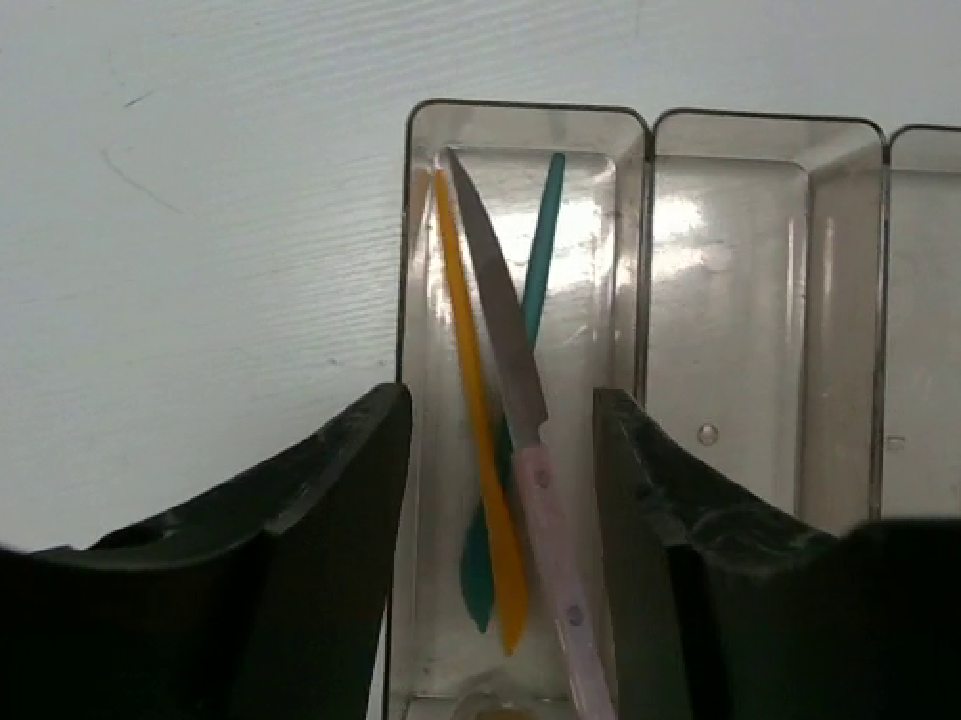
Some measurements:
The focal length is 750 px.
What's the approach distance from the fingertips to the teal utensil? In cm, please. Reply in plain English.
Roughly 3 centimeters.
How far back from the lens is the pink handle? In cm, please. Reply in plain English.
Close to 25 centimeters.
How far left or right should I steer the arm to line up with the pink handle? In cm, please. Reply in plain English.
2 centimeters to the right, more or less.
